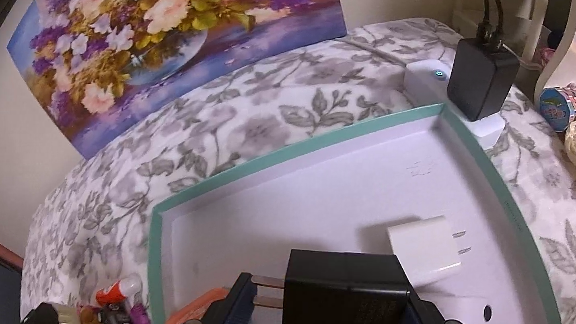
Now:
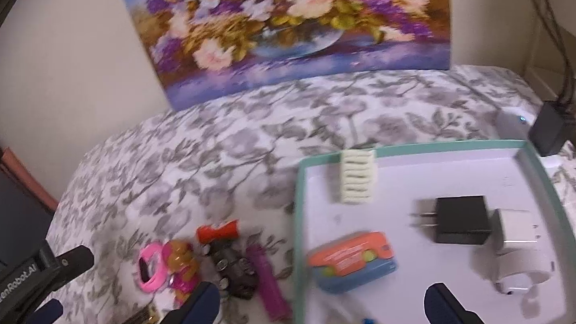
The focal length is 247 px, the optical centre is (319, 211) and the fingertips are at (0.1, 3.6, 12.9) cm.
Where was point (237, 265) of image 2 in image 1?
out of view
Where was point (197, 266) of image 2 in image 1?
out of view
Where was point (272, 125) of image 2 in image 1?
[146, 163]
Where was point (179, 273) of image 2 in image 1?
out of view
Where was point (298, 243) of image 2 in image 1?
[154, 308]
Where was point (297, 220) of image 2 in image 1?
[151, 280]
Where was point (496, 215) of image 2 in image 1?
[386, 240]
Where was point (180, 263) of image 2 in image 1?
out of view
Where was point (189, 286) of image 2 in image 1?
out of view
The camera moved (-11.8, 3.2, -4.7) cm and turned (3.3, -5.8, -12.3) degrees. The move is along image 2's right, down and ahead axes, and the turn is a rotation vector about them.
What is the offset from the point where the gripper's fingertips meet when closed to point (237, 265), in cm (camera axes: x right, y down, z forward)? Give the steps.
In image 1: out of view, so can't triangulate
Estimated depth ≈ 21.4 cm
Right of the camera ≈ -7.5 cm
Down from the camera ≈ 5.0 cm
From the fingertips = (right, down, depth) − fingertips = (-7.5, 5.0, 21.4) − (0.1, 3.6, 12.9) = (-7.6, 1.4, 8.5) cm
Would the fingertips close on that exact spot? no
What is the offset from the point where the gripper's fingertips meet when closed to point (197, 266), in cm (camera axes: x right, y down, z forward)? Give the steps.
In image 1: out of view, so can't triangulate
Estimated depth ≈ 22.6 cm
Right of the camera ≈ -12.4 cm
Down from the camera ≈ 5.6 cm
From the fingertips = (right, down, depth) − fingertips = (-12.4, 5.6, 22.6) − (0.1, 3.6, 12.9) = (-12.5, 2.0, 9.7) cm
Would the fingertips close on that exact spot? no
